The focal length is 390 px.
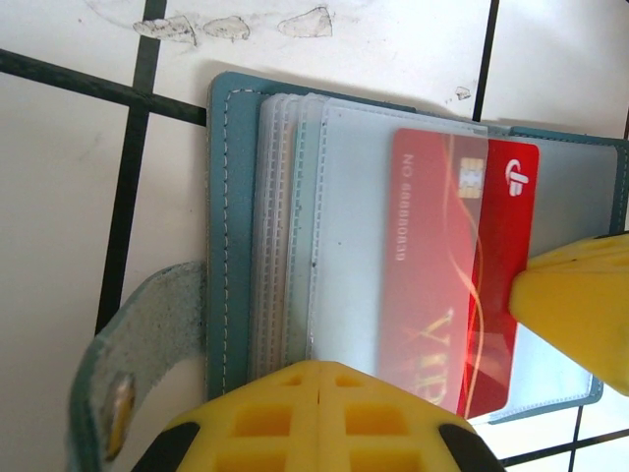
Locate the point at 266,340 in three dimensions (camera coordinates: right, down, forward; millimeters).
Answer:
(-10, 23, 88)

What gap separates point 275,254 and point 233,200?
0.015 meters

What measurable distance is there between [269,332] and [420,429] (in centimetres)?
3.8

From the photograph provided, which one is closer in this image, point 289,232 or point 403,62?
point 289,232

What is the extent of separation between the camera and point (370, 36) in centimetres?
10.5

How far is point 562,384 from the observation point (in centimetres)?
14.4

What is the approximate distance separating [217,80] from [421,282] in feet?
0.234

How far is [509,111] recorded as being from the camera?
13.5 cm

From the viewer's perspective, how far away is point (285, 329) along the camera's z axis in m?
0.089

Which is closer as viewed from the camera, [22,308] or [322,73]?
[22,308]

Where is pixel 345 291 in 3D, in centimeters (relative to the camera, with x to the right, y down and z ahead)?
(0.8, 1.3, 9.6)

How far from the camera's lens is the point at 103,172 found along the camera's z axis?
0.254 ft

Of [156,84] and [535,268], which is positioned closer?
[156,84]

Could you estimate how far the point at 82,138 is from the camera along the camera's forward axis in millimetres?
75

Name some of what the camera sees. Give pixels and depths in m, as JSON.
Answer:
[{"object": "red card", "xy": [457, 285], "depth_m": 0.110}, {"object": "card holder", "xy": [234, 226], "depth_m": 0.083}]

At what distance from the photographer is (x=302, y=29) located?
9.5 centimetres

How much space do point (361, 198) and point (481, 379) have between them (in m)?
0.072

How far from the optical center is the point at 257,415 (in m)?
0.072
